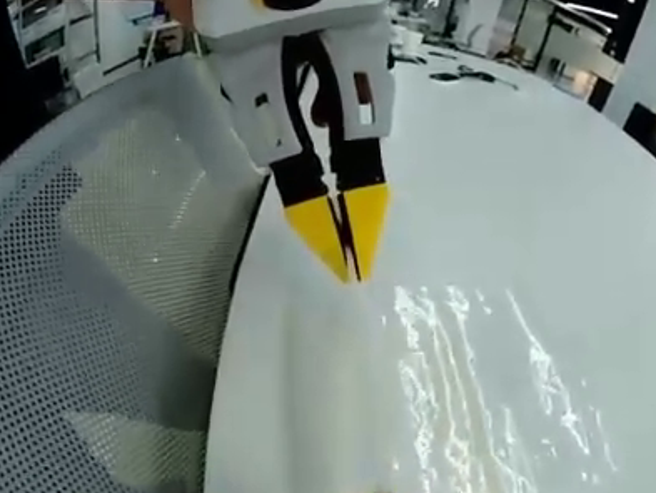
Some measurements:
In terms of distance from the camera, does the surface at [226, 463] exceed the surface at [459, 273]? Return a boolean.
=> false
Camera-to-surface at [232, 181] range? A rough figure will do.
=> Roughly 34 cm from the viewpoint.
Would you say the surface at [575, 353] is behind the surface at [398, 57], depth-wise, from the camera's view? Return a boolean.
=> false
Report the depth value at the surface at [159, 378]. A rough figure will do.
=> 19 cm, roughly.
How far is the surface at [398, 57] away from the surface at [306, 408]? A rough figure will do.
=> About 107 cm apart.
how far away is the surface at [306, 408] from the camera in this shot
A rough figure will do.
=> I'd say 19 cm.
